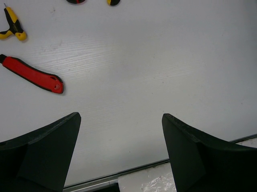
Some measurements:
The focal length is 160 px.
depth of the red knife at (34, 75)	33.9 centimeters
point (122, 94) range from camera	38.3 centimeters
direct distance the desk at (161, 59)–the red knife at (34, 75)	29.8 centimeters
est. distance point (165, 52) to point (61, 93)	27.4 centimeters
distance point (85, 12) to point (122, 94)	21.7 centimeters
